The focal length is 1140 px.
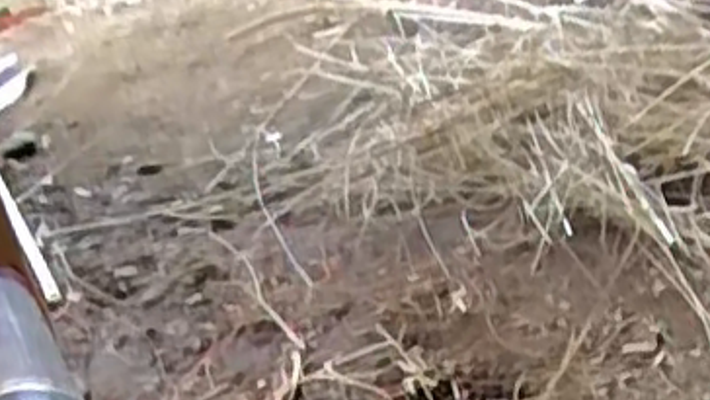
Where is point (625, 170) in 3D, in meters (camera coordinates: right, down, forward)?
(0.344, -0.039, 1.431)

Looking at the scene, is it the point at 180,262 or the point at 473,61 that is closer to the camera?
the point at 180,262

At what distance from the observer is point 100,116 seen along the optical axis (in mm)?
1894

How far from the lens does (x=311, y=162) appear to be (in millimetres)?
1626

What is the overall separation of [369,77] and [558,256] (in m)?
0.591

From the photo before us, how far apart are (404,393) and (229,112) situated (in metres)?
0.801

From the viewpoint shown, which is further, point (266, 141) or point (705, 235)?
point (266, 141)

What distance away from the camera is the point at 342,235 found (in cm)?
145.6

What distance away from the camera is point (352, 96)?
1789 mm

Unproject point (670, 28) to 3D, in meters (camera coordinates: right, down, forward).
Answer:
(0.449, -0.247, 1.608)

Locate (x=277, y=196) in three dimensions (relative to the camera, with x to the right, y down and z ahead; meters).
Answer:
(-0.101, -0.004, 1.560)

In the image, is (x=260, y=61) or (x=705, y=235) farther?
(x=260, y=61)

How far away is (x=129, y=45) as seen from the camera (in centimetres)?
216.2

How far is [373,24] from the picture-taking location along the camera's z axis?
6.762 ft

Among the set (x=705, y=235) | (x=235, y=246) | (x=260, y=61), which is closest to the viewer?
(x=705, y=235)

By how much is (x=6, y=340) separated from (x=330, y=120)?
1.064 metres

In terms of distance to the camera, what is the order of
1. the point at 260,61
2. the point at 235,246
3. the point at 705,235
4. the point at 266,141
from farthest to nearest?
the point at 260,61 → the point at 266,141 → the point at 235,246 → the point at 705,235

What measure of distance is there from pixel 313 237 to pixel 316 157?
21.0cm

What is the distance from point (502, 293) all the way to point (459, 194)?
8.17 inches

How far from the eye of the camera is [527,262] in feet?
4.461

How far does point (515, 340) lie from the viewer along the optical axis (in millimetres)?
1235

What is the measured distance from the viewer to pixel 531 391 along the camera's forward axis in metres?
1.150

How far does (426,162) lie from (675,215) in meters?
0.359
